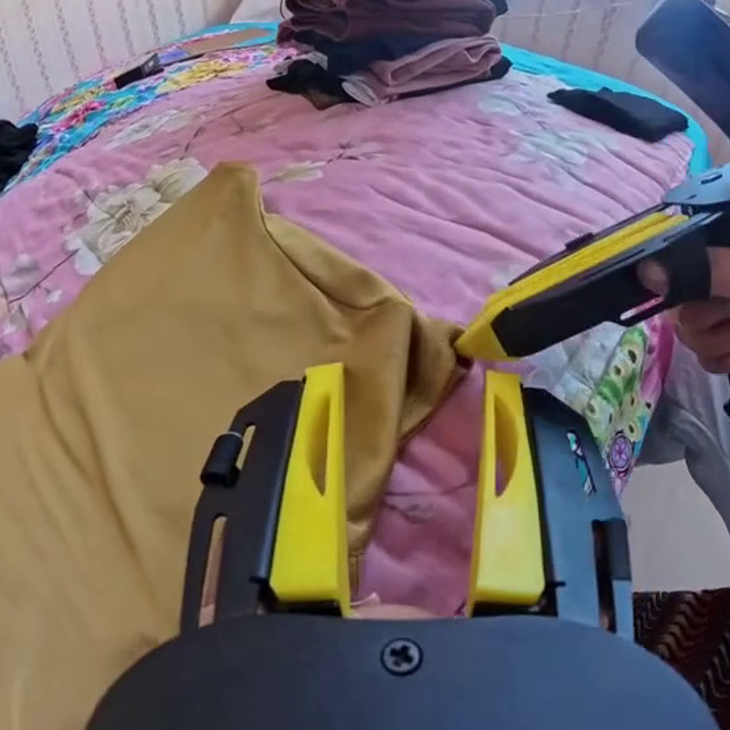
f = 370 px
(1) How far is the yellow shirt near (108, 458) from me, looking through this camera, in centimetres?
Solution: Around 17.7cm
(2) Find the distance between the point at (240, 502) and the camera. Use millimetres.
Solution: Around 79mm
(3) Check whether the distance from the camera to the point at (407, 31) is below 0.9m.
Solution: Yes
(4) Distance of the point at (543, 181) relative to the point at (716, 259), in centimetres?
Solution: Around 25.0cm
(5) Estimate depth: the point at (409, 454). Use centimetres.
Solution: Around 17.1cm
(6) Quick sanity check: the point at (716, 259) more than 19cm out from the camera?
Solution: No
